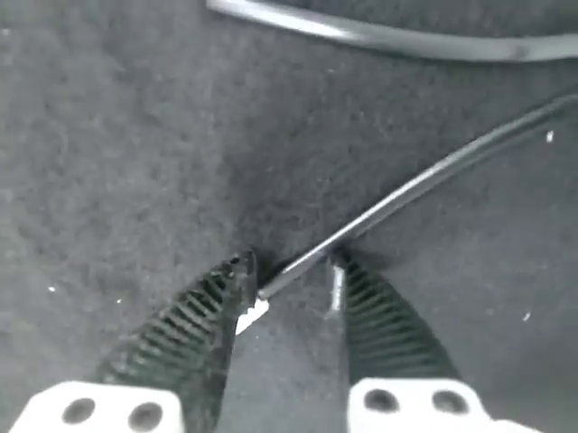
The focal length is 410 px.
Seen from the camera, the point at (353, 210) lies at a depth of 0.12 m.
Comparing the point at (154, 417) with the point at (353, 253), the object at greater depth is the point at (353, 253).
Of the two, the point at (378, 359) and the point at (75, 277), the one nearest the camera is the point at (378, 359).
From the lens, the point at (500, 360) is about 0.15 m away.
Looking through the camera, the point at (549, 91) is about 0.10 m away.
